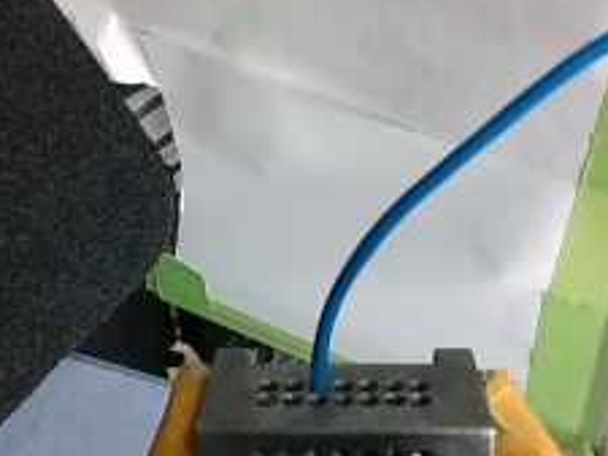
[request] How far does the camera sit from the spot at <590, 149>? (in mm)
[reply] Roughly 330 millimeters from the viewpoint.
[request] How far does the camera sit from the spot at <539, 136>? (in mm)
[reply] Roughly 341 millimeters from the viewpoint.
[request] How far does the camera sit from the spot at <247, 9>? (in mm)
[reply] Roughly 417 millimeters from the viewpoint.
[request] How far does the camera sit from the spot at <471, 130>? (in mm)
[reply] Roughly 361 millimeters from the viewpoint.
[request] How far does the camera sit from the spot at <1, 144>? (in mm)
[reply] Roughly 466 millimeters from the viewpoint.
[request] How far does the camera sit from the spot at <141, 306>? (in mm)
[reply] Roughly 897 millimeters from the viewpoint.
